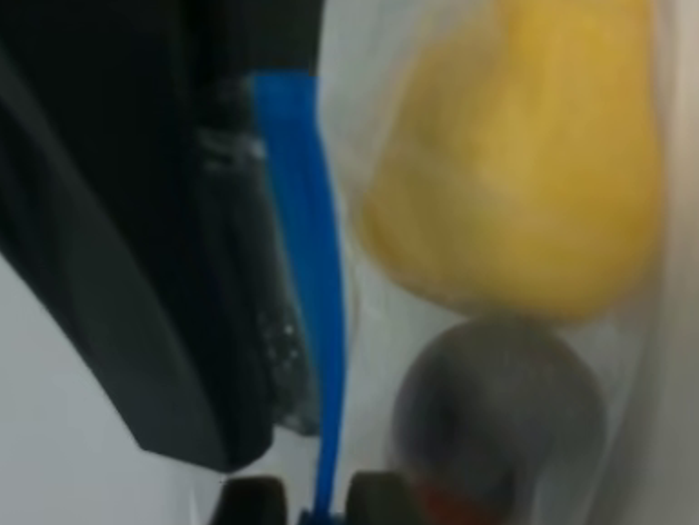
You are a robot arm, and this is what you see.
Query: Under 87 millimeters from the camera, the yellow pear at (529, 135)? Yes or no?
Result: No.
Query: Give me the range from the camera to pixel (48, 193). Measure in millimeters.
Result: 120
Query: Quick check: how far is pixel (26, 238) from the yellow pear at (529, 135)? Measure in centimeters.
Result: 11.2
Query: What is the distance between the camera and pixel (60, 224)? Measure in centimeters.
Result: 12.0
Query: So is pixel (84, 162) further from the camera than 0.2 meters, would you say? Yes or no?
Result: No.
